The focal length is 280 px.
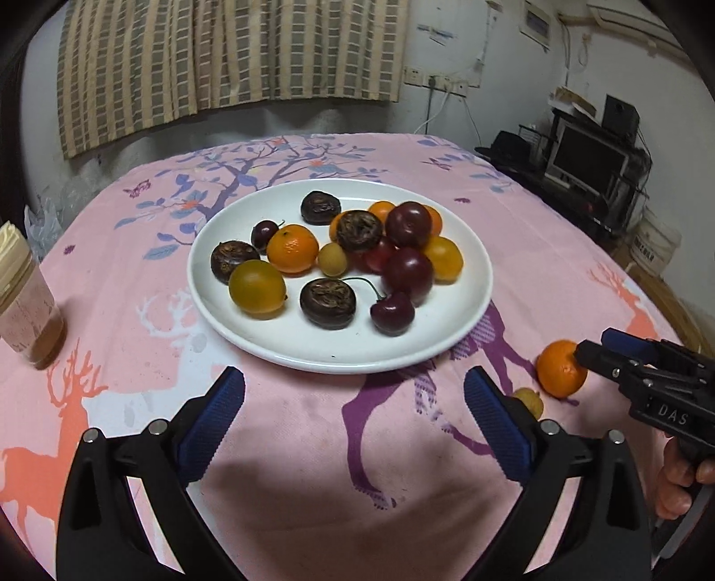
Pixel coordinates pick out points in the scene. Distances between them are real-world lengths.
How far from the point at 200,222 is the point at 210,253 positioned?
110mm

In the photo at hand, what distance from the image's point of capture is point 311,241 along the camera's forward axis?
0.712 feet

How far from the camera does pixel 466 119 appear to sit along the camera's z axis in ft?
3.56

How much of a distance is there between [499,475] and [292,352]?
0.491 feet

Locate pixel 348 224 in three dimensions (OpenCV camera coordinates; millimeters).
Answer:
(-4, -53, 204)

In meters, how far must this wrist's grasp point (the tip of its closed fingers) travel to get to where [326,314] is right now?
0.05

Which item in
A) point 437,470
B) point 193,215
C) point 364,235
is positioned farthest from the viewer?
point 193,215

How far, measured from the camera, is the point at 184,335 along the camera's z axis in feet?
0.58

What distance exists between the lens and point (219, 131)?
854mm

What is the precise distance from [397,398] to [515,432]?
9.8 centimetres

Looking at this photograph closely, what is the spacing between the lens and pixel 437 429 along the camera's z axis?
144mm

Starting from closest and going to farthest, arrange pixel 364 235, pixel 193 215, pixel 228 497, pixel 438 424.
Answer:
pixel 228 497
pixel 438 424
pixel 364 235
pixel 193 215

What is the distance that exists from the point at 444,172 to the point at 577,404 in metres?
0.47

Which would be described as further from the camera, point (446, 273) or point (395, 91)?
point (395, 91)

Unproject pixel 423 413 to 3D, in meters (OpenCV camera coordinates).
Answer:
(0.043, 0.072, 0.152)

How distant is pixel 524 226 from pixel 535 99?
139.9 cm

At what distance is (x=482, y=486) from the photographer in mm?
115

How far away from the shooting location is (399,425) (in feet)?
0.48

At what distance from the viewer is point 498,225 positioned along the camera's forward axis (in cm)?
33.3

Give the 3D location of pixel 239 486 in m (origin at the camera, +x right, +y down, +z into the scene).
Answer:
(-0.060, 0.102, 0.110)

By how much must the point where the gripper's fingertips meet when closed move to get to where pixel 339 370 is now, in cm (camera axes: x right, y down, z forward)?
(-0.7, 0.4, 0.5)

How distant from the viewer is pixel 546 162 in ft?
3.81

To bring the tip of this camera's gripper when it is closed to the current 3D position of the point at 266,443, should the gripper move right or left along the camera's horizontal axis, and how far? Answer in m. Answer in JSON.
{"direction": "left", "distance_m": 0.048}

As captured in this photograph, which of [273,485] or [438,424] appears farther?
[438,424]

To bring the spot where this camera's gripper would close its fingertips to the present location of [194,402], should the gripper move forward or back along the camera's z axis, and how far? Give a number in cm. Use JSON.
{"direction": "back", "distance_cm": 5.2}

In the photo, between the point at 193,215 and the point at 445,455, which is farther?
the point at 193,215

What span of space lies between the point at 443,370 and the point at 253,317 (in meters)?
0.14
